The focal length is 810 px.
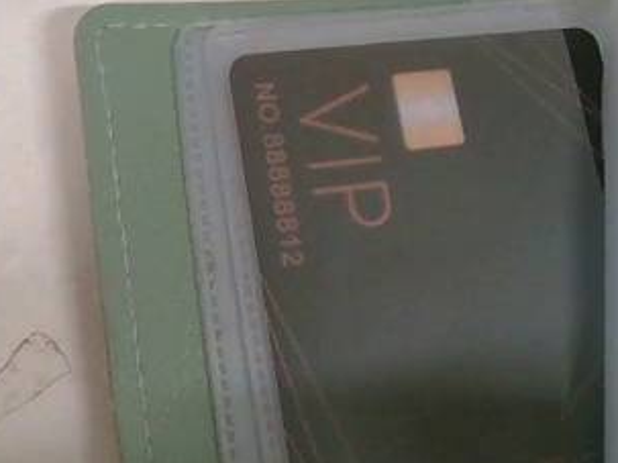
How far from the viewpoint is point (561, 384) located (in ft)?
0.346

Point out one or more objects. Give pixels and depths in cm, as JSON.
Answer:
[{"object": "grey-green card holder", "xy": [135, 349], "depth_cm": 9.9}]

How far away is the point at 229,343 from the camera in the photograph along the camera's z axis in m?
0.102

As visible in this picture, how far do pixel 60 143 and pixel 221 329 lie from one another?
3.6 cm

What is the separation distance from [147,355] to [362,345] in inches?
1.05

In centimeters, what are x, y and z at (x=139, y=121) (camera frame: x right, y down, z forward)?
(-2.3, -1.5, 10.6)

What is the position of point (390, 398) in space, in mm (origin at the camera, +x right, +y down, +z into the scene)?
(10, 21, 101)

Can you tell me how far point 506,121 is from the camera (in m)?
0.112

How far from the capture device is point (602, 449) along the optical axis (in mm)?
105

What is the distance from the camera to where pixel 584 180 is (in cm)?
11.3

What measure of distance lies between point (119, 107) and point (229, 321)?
32 mm

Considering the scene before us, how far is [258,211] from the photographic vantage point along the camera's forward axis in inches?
4.10

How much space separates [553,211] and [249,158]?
0.042 metres

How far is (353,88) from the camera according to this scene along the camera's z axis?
110 millimetres

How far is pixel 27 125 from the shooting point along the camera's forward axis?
11.1cm
